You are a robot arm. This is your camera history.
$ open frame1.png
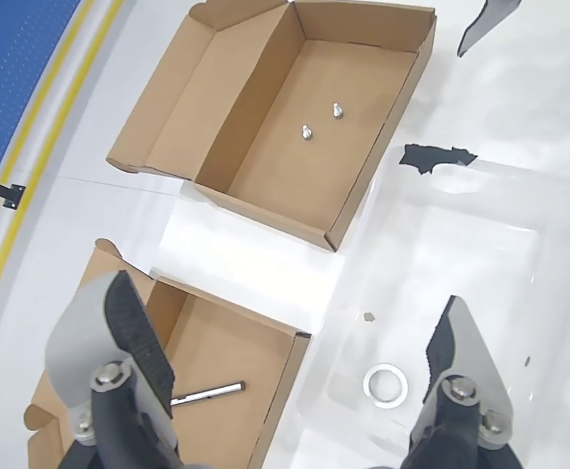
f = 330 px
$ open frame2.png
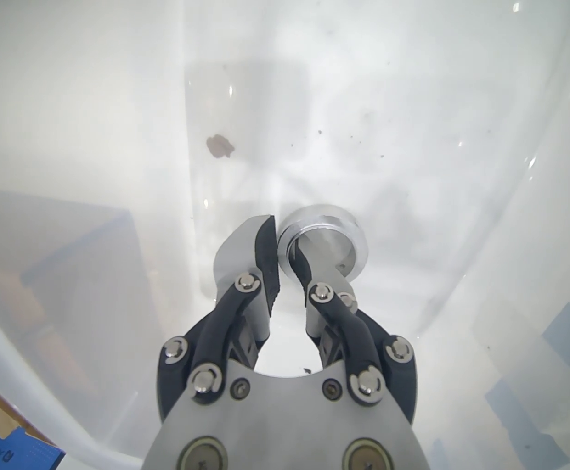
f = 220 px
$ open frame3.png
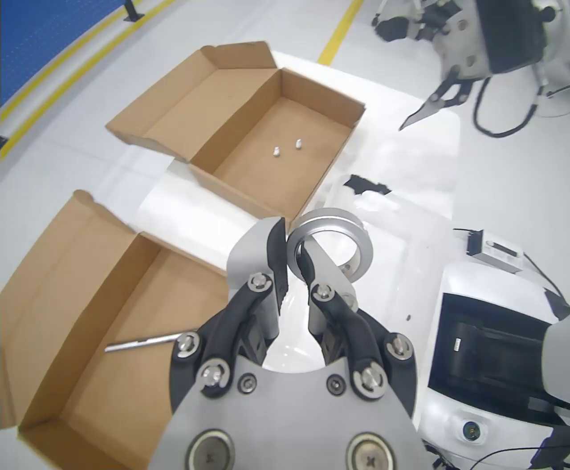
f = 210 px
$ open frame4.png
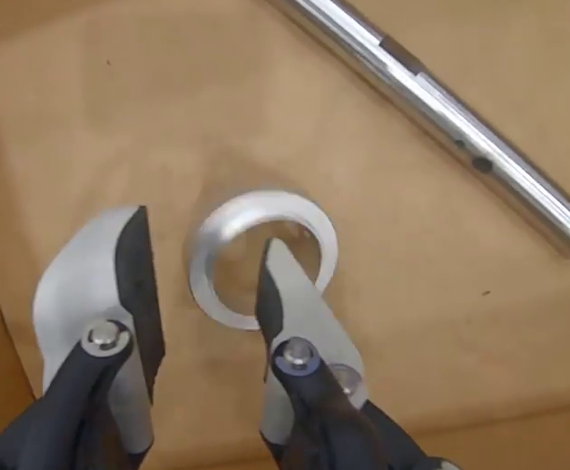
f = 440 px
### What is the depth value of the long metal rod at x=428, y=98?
154mm.

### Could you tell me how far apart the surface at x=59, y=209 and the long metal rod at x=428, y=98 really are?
135mm.

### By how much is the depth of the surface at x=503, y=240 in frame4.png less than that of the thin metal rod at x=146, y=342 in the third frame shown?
159mm.

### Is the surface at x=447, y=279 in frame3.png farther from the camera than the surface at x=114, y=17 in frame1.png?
No.

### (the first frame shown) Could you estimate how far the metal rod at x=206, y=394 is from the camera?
407mm.

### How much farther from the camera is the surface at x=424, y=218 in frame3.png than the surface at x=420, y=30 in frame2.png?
352mm.

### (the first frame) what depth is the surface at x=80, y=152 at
1651mm.

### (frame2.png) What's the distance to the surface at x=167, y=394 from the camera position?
61mm.

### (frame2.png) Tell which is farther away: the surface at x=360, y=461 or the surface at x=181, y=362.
The surface at x=181, y=362.

